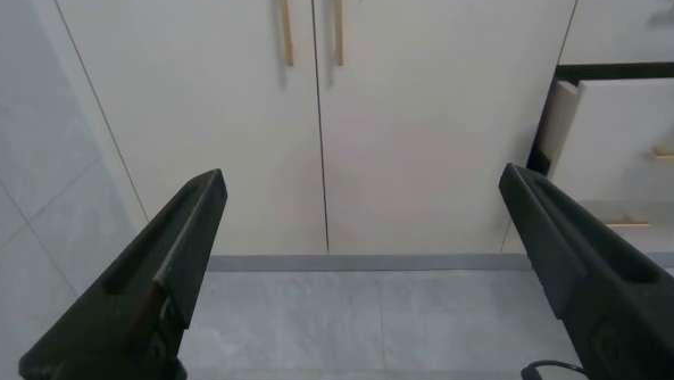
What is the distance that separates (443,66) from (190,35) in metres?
0.42

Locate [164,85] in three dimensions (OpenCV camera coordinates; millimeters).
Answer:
(-300, -180, 643)

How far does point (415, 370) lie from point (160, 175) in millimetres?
672

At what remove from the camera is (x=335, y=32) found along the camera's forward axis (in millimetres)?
588

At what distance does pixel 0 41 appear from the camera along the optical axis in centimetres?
51.0

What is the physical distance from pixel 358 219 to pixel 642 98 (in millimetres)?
581

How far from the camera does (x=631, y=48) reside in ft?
2.04

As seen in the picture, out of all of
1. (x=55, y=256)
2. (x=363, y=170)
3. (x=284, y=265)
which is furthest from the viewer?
(x=284, y=265)

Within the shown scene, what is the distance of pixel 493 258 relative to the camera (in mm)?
953

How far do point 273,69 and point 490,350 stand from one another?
750mm

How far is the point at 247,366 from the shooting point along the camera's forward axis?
2.626 feet

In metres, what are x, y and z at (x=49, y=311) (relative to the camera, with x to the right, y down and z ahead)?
(-0.452, 0.190, 0.573)

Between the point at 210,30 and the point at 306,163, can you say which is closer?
the point at 210,30

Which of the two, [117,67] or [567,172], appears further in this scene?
[567,172]

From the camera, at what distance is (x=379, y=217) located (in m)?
0.83

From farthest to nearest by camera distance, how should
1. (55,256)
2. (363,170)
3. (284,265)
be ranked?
(284,265) > (363,170) > (55,256)

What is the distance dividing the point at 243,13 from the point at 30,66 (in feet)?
1.08

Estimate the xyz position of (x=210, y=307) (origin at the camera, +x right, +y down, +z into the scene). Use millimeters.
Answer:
(-310, 289, 902)

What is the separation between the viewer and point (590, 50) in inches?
24.42

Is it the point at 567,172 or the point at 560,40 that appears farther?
the point at 567,172

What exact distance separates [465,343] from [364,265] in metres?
0.30

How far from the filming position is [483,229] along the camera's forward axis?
84.7 centimetres

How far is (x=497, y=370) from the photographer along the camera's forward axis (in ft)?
2.59
